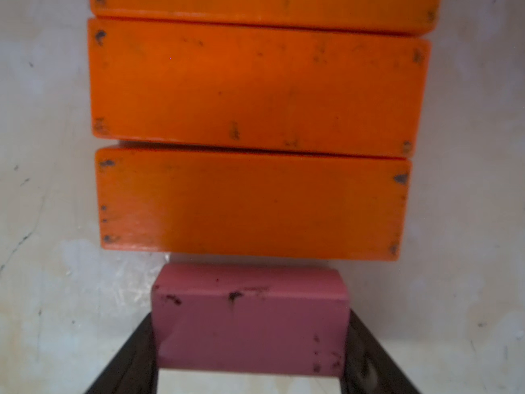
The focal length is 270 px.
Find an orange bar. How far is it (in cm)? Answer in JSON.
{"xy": [183, 201], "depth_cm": 8.0}
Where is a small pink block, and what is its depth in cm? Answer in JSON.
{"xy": [237, 318], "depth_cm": 8.3}
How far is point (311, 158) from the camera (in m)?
0.077
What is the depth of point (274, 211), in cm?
8.0
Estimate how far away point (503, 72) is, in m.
0.086
